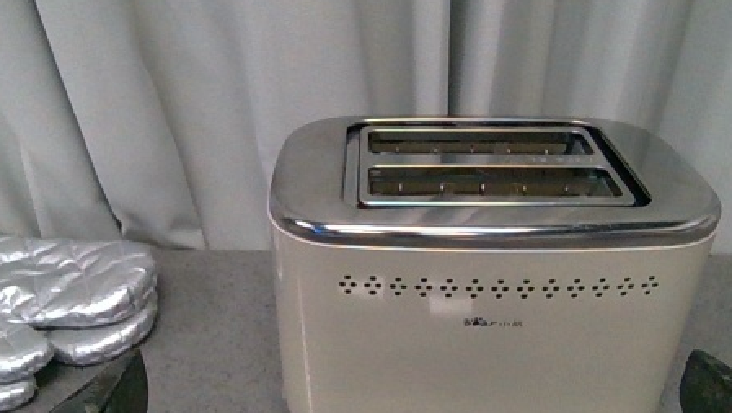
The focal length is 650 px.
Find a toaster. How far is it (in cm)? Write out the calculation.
Position in the image: (494, 297)
Opposite edges: (275, 283), (696, 287)
Size in the image = sqrt((696 - 275)^2 + (287 - 283)^2) = 421 px
True size ≈ 23.1 cm
Depth = focal length * true size / size in the image = 650 * 23.1 / 421 = 35.7 cm
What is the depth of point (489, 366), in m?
0.370
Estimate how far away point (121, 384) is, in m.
0.089
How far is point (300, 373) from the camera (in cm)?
39.7
